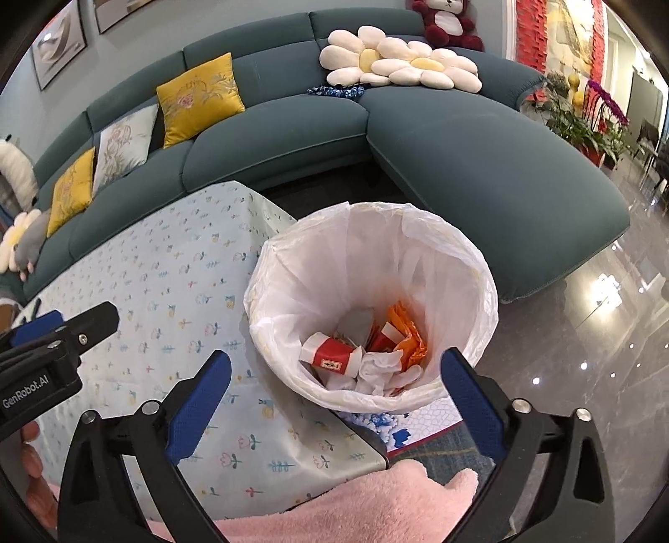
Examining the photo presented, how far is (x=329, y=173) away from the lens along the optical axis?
1.192 m

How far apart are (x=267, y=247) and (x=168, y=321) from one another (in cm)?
17.1

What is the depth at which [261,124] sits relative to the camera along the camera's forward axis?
2.553ft

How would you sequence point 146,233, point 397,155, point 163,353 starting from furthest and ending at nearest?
1. point 397,155
2. point 146,233
3. point 163,353

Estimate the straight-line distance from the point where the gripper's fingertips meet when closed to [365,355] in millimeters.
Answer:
251

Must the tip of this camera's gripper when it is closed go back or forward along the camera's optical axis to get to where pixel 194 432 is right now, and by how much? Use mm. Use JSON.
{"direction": "back", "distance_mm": 60}

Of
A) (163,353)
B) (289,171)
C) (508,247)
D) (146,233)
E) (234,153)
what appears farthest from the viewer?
(289,171)

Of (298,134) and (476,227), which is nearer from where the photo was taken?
(476,227)

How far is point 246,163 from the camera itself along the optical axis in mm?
767

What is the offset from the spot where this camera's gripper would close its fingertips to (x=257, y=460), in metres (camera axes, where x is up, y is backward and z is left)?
(-0.126, -0.057, 0.073)

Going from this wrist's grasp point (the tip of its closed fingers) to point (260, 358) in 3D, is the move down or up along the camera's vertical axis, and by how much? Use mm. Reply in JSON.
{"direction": "down", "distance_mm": 42}

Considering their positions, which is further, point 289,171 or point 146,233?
point 289,171

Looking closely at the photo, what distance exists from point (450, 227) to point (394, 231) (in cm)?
7.8

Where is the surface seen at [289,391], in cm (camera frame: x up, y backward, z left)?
(-11.6, -25.1, 4.9)

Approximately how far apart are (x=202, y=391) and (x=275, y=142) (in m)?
0.861

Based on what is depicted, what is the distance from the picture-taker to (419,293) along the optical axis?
0.359m

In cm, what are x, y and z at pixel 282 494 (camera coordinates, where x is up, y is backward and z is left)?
(-18.9, -16.8, 4.8)

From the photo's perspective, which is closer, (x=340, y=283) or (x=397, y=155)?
(x=340, y=283)

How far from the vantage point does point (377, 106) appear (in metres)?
0.771

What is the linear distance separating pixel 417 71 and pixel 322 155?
0.664 meters

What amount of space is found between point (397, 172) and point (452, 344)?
52.6cm

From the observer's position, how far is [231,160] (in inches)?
29.60

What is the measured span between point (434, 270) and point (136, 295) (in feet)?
1.476

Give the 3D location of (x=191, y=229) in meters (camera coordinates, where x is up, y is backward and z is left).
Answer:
(0.090, -0.398, 0.253)

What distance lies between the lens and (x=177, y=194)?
76.2 cm

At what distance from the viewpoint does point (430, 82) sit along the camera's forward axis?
2.658ft

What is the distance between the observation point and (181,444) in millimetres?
59
